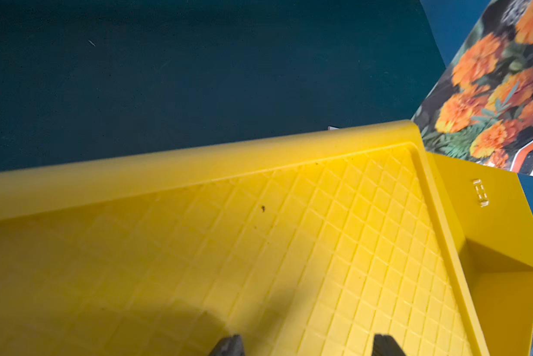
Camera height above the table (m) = 0.32
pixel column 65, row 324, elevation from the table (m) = 0.21
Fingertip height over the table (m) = 0.23
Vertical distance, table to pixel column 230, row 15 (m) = 0.00
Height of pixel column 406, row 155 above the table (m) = 0.21
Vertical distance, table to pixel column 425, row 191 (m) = 0.21
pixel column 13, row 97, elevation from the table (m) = 0.00
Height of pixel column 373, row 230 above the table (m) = 0.21
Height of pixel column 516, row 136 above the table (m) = 0.20
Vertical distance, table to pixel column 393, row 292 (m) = 0.21
